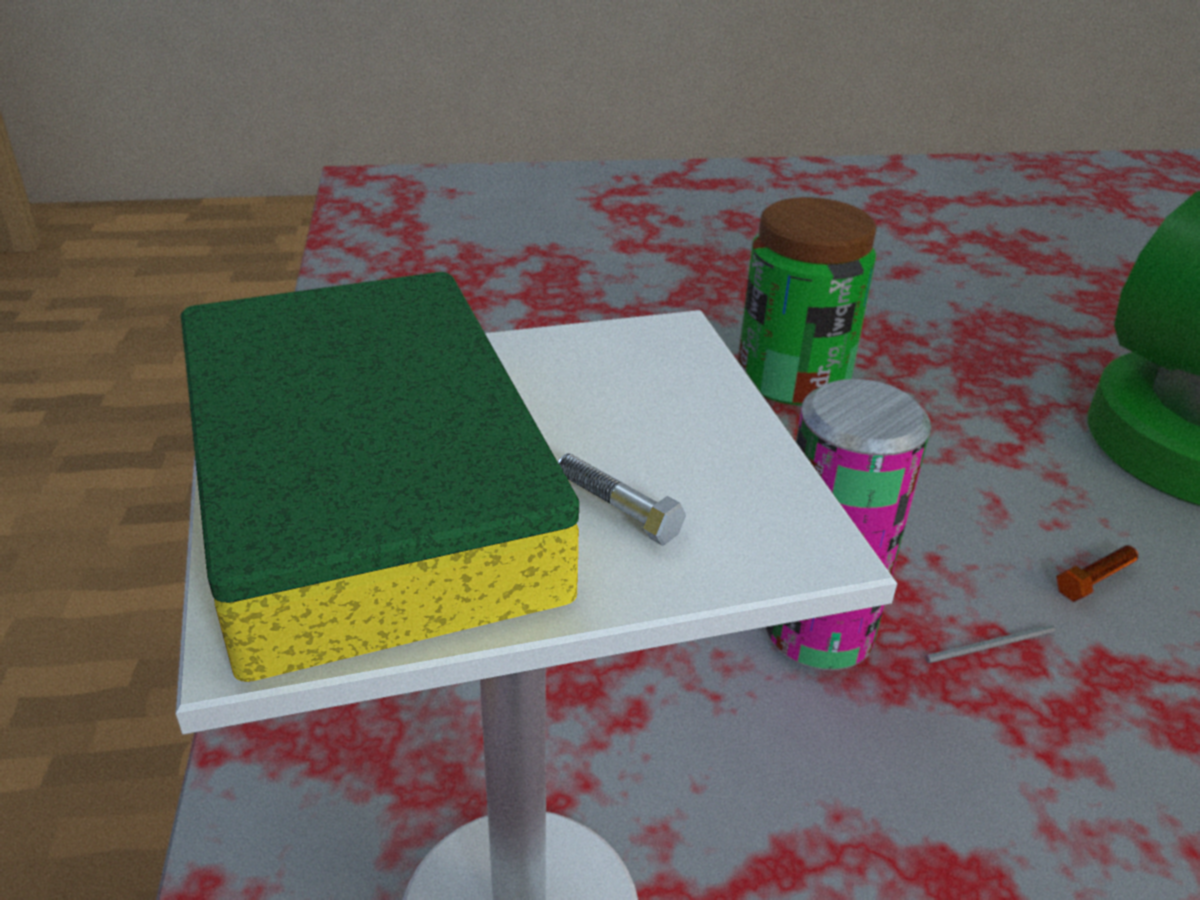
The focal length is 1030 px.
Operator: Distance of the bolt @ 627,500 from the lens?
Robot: 235 mm
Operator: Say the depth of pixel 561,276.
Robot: 813 mm
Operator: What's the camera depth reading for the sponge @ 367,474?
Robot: 205 mm
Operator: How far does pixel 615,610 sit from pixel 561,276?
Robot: 622 mm
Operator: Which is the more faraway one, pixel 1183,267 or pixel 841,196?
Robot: Pixel 841,196
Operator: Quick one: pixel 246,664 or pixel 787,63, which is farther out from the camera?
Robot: Pixel 787,63
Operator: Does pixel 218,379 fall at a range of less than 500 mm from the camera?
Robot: Yep
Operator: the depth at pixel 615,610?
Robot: 216 mm
